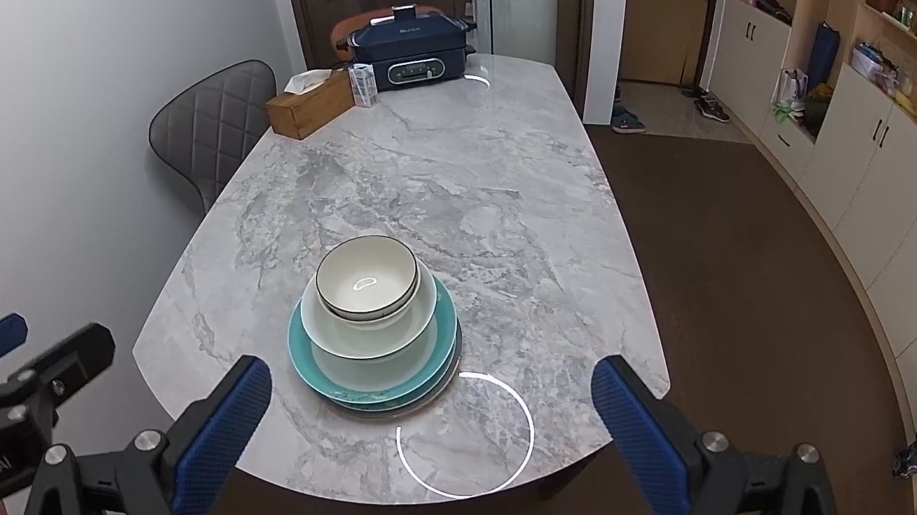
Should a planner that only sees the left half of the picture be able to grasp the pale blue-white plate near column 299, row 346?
yes
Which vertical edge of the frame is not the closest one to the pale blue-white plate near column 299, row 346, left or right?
right
